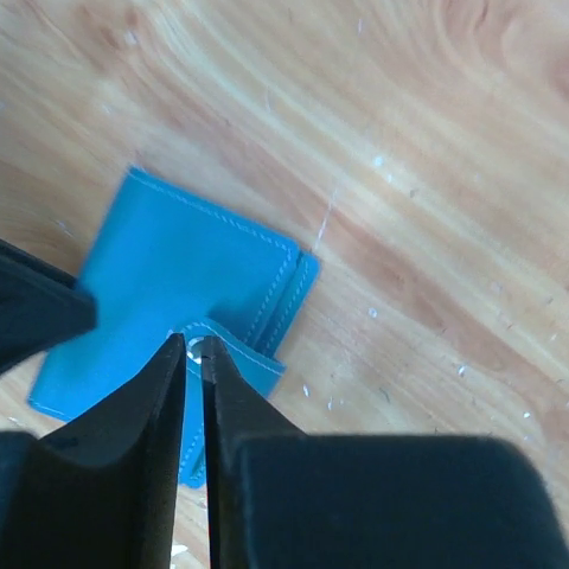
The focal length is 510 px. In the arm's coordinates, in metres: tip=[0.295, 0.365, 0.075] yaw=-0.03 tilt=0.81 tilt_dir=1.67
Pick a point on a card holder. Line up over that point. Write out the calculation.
Card holder: at (190, 272)
Spot straight below the gripper: (214, 326)
Error right in the image: about -0.009 m
Error up in the image: about 0.021 m
Image right, in the arm's axes = (cos(yaw), sin(yaw)) = (cos(-0.03), sin(-0.03)) = (1.000, -0.030)
Image up, in the arm's axes = (-sin(yaw), cos(yaw)) = (0.030, 1.000)
Move = error right * image right + error up * image up = -0.009 * (1.000, -0.030) + 0.021 * (0.030, 1.000) = (-0.008, 0.021) m
Target = tip + move = (0.295, 0.365) + (-0.008, 0.021) = (0.287, 0.386) m
Distance to move = sqrt((-0.008)^2 + 0.021^2) = 0.022 m
Already lined up (within 0.02 m)? 0.022 >= 0.02, so no
